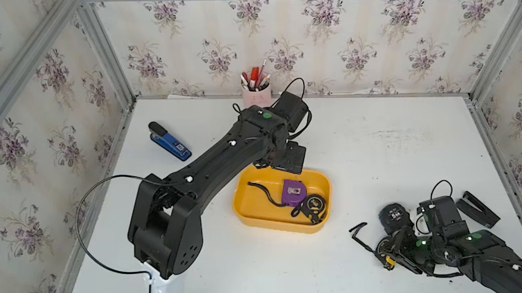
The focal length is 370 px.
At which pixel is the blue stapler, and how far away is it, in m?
(162, 138), 1.080 m
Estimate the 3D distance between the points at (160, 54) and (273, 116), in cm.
65.0
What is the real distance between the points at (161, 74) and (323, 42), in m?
0.539
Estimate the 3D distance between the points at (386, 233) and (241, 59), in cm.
66.6
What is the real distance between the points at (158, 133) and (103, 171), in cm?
21.2
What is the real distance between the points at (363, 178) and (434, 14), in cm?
51.4
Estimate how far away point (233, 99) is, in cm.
126.0
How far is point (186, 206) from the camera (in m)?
0.482
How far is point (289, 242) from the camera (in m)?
0.923
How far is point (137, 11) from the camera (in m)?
1.025
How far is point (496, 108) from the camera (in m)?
1.193
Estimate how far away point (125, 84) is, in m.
1.199
